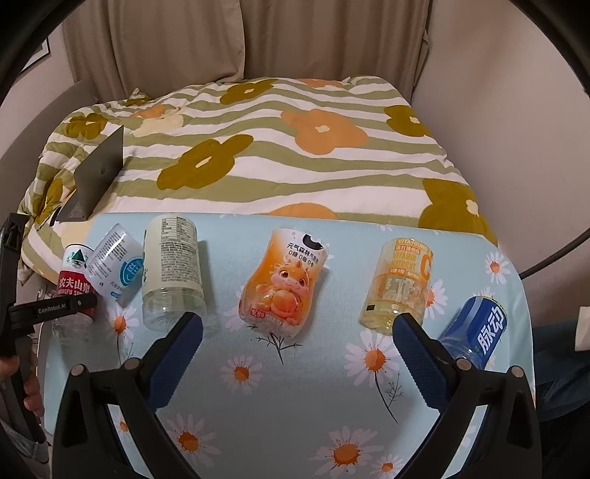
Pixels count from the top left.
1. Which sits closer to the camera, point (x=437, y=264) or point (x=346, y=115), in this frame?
point (x=437, y=264)
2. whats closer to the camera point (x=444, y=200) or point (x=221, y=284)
point (x=221, y=284)
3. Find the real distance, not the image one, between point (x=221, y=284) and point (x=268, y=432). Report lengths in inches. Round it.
6
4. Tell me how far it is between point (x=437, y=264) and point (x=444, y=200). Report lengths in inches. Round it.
9
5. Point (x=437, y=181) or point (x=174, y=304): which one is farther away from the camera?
point (x=437, y=181)
